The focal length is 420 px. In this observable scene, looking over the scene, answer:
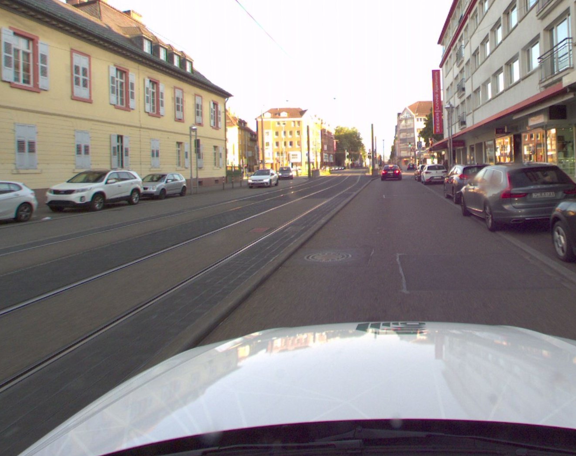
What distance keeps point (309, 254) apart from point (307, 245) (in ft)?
2.79

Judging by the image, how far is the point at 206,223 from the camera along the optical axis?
40.3 ft

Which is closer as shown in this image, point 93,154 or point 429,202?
point 429,202

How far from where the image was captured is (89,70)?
25556mm

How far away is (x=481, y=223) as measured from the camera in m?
10.0

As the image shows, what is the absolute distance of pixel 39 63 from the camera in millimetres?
22315

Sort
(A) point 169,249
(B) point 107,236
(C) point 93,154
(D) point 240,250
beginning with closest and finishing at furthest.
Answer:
(D) point 240,250
(A) point 169,249
(B) point 107,236
(C) point 93,154

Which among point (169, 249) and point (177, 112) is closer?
point (169, 249)

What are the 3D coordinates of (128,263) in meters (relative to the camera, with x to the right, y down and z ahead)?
(-2.37, 0.49, 7.61)

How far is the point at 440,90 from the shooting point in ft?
149

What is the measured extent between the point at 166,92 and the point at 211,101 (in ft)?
25.6

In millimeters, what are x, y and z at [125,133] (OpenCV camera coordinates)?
(-9682, -6014, 28971)

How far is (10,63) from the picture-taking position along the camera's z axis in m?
20.9

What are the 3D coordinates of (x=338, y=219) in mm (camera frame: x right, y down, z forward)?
(1526, -241, 12180)

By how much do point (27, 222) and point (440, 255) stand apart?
1550 centimetres

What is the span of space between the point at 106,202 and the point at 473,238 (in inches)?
669

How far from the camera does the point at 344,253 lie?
24.8 ft

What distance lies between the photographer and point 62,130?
79.2ft

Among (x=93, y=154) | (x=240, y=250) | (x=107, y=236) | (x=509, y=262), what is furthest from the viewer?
(x=93, y=154)

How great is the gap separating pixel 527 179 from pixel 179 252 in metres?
6.79

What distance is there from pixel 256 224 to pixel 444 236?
4.93 meters

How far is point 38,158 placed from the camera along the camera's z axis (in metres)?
22.9
